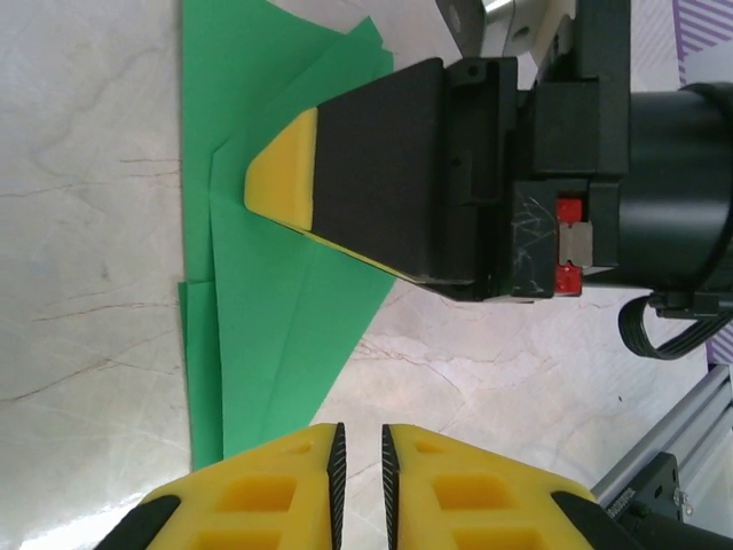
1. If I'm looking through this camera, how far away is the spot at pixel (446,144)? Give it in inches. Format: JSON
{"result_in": 4.7}
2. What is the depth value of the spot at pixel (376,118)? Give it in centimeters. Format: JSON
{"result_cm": 12.0}
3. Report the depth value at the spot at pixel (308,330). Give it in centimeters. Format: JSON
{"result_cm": 16.7}
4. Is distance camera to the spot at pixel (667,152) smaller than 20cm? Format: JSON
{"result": true}
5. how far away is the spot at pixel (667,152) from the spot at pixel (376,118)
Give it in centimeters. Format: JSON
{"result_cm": 7.1}
